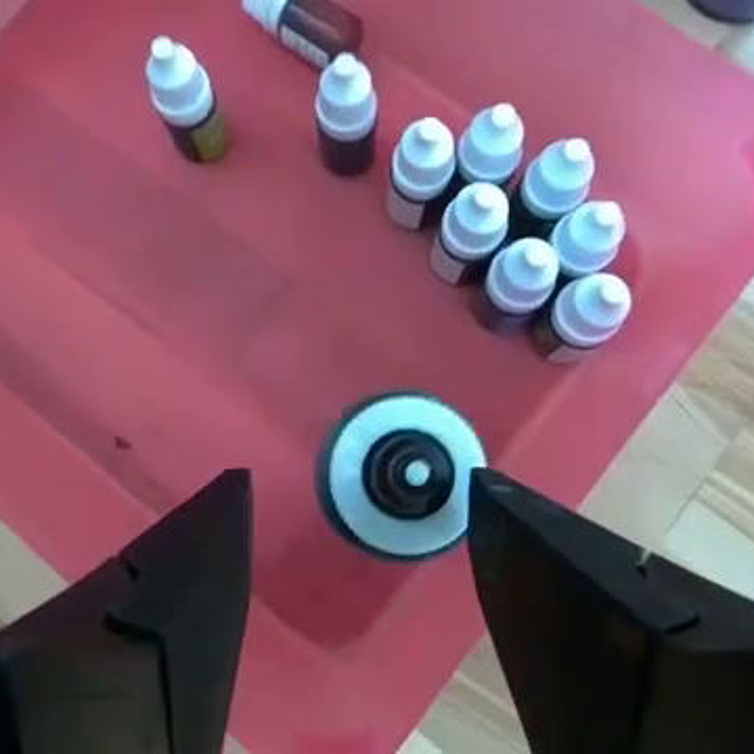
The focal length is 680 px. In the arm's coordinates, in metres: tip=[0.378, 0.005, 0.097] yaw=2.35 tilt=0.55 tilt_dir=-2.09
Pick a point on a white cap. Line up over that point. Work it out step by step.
White cap: at (493, 137)
Going straight down, the gripper lands at: (374, 495)
Gap right in the image: about 0.031 m
Gap up in the image: about 0.095 m
Image right, in the arm's axes = (cos(yaw), sin(yaw)) = (cos(2.35), sin(2.35)) = (-0.703, 0.711)
Image up, in the arm's axes = (-sin(yaw), cos(yaw)) = (-0.711, -0.703)
Move = gap right * image right + gap up * image up = 0.031 * (-0.703, 0.711) + 0.095 * (-0.711, -0.703) = (-0.089, -0.045) m
Goal = tip + move = (0.378, 0.005) + (-0.089, -0.045) = (0.289, -0.040) m
Length of the move = sqrt((-0.089)^2 + (-0.045)^2) = 0.100 m
Lined up already (within 0.02 m)? 0.100 >= 0.02, so no
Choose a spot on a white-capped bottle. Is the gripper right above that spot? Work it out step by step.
White-capped bottle: at (424, 153)
Going straight down, the gripper lands at: (374, 495)
Gap right in the image: about 0.011 m
Gap up in the image: about 0.091 m
Image right, in the arm's axes = (cos(yaw), sin(yaw)) = (cos(2.35), sin(2.35)) = (-0.703, 0.711)
Image up, in the arm's axes = (-sin(yaw), cos(yaw)) = (-0.711, -0.703)
Move = gap right * image right + gap up * image up = 0.011 * (-0.703, 0.711) + 0.091 * (-0.711, -0.703) = (-0.072, -0.056) m
Goal = tip + move = (0.378, 0.005) + (-0.072, -0.056) = (0.306, -0.051) m
Length of the move = sqrt((-0.072)^2 + (-0.056)^2) = 0.091 m
Lined up (within 0.02 m)? 0.091 >= 0.02, so no
